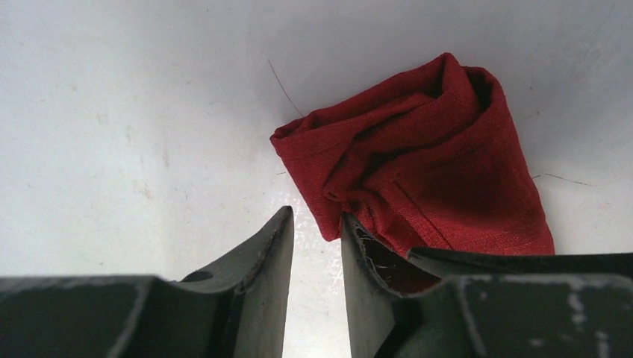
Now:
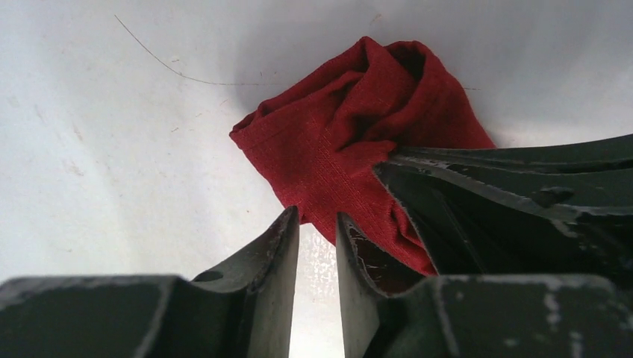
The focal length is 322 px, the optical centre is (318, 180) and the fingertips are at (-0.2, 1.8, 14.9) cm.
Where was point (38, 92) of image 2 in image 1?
[138, 115]
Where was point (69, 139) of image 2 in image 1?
[153, 163]
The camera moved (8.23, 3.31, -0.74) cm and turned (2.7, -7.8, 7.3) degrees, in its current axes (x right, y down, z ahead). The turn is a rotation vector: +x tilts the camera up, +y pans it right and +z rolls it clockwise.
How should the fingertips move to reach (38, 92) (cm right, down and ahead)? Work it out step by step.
Same point in image 1: (138, 115)
Lens distortion: small
With the camera's turn undone = (138, 115) rotated by (-2.7, 7.8, -7.3) degrees = (187, 153)
Shift in x = 187 - 38 = 149 px
Pixels from centre = 187 - 318 = -131 px
Depth = (focal length × move right - pixels from centre × move ahead) / shift = (322 × 8.23 - (-131) × (-0.74)) / 149 = (2650.06 - 96.94) / 149 = 2553.12 / 149 = 17.1 cm
Right of the camera = (x - centre x) × depth / focal length = (38 - 318) × 17.1 / 322 = -14.9 cm
Down from the camera = (y - centre y) × depth / focal length = (92 - 180) × 17.1 / 322 = -4.7 cm
Offset = (right, down, depth) - fingertips = (-14.9, -4.7, 17.1) - (-0.2, 1.8, 14.9) = (-14.7, -6.5, 2.2) cm
Is that point where the fingertips would close? no
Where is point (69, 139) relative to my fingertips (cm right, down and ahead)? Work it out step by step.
Same point in image 1: (153, 163)
Lens distortion: small
With the camera's turn undone = (153, 163) rotated by (-2.7, 7.8, -7.3) degrees = (205, 196)
Shift in x = 205 - 69 = 136 px
Pixels from centre = 205 - 318 = -113 px
Depth = (focal length × move right - pixels from centre × move ahead) / shift = (322 × 8.23 - (-113) × (-0.74)) / 136 = (2650.06 - 83.62) / 136 = 2566.44 / 136 = 18.9 cm
Right of the camera ≈ -14.8 cm
Down from the camera ≈ -2.5 cm
Offset = (right, down, depth) - fingertips = (-14.8, -2.5, 18.9) - (-0.2, 1.8, 14.9) = (-14.6, -4.3, 4.0) cm
Is that point where the fingertips would close? no
